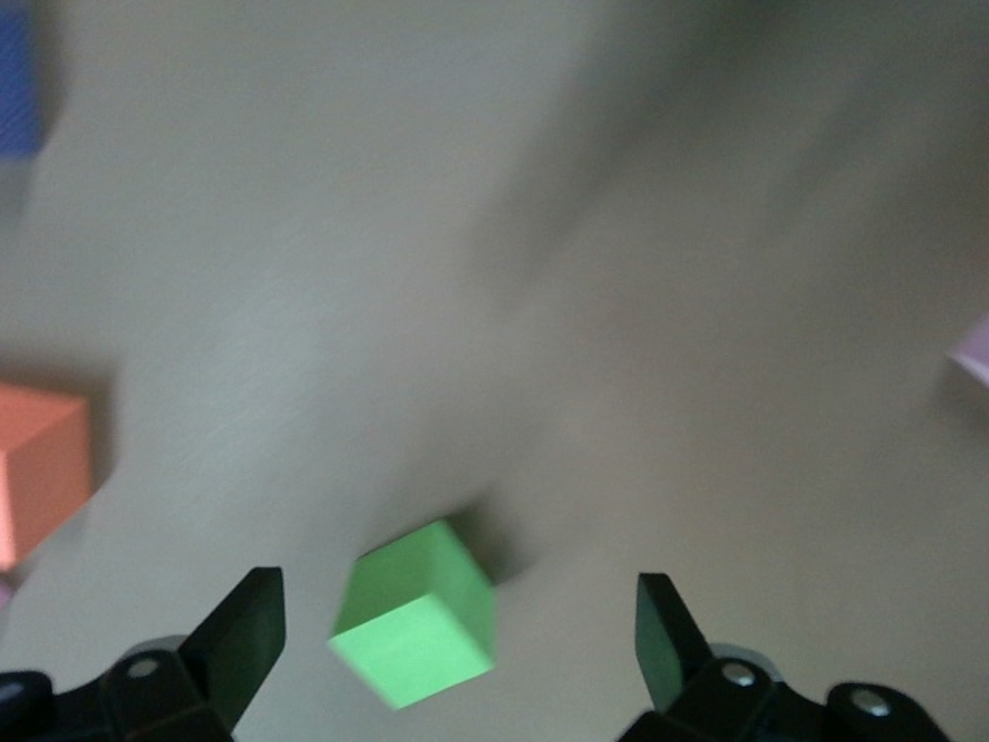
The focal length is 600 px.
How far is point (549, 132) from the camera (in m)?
0.27
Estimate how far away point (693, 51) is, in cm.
25.6
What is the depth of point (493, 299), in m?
0.30
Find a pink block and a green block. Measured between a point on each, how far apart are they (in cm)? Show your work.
Pink block: at (47, 479), depth ≈ 30.2 cm
Green block: at (413, 633), depth ≈ 30.1 cm
Gap in the image plane ≈ 20.2 cm
Depth gap = 30.2 - 30.1 = 0.1 cm
Straight-line distance = sqrt(gap in the image plane^2 + depth gap^2) = sqrt(20.2^2 + 0.1^2) = 20.2 cm
